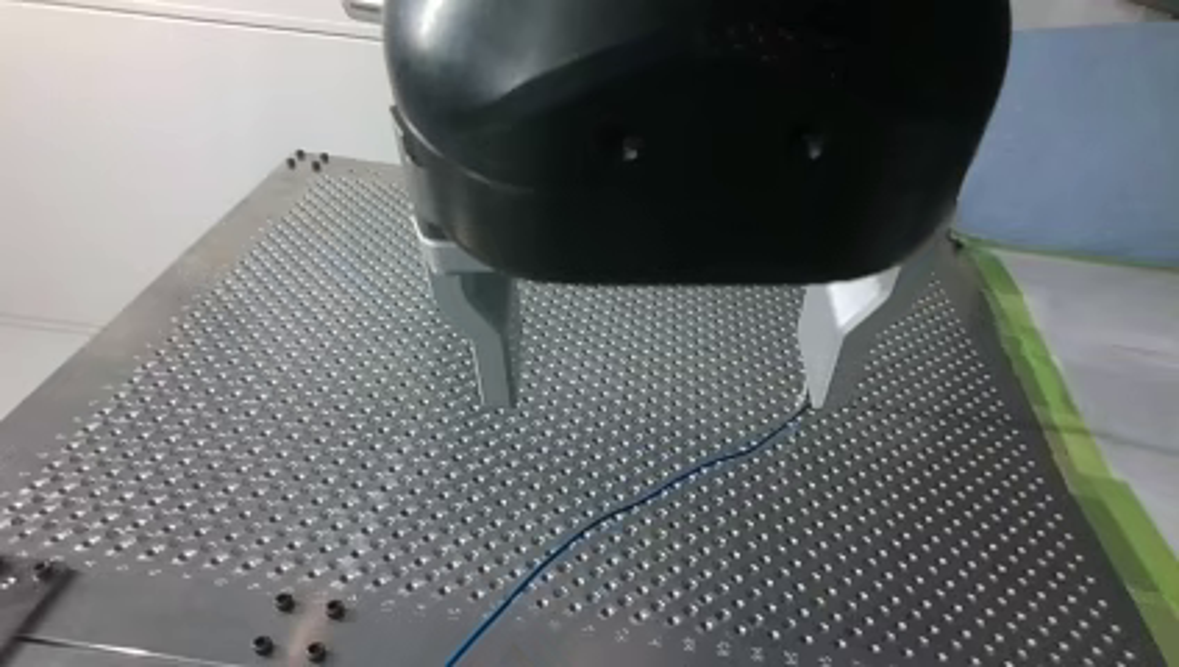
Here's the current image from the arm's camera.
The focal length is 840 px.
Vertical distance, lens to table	41 cm
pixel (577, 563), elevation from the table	0 cm
